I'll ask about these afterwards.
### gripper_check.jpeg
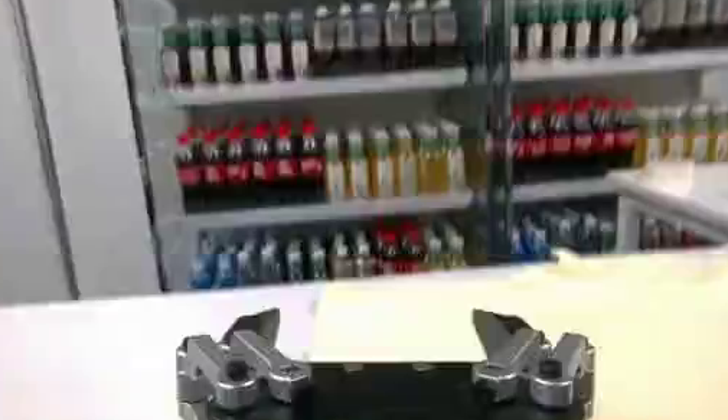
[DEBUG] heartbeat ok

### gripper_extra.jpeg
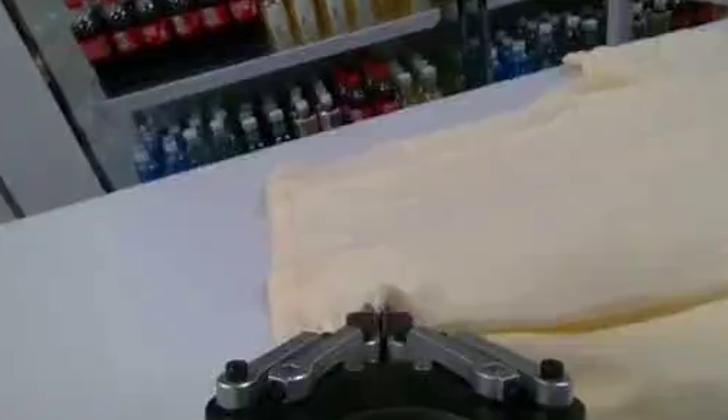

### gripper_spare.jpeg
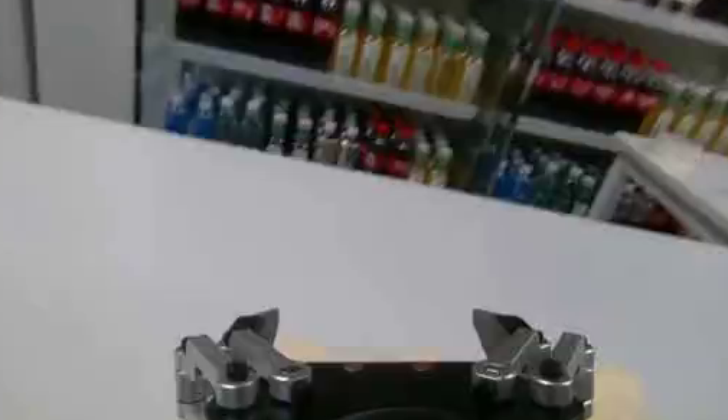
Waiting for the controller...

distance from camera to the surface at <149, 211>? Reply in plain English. Maybe 0.44m.
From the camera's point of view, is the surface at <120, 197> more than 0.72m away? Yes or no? No
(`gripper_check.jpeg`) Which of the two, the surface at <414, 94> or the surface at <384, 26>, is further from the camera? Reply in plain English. It would be the surface at <414, 94>.
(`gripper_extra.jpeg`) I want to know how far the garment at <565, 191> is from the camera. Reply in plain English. I'd estimate 0.32m.
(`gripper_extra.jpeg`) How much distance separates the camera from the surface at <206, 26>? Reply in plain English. 1.11m from the camera.
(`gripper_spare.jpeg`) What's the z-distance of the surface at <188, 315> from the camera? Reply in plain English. Roughly 0.35m.
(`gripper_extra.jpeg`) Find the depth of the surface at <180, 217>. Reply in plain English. Close to 0.42m.
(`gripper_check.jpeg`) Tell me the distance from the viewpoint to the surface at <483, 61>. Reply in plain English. 1.28m from the camera.
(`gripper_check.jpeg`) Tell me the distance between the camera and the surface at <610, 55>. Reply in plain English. 1.45m or so.
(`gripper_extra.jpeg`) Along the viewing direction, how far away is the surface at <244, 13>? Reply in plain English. About 1.12m.
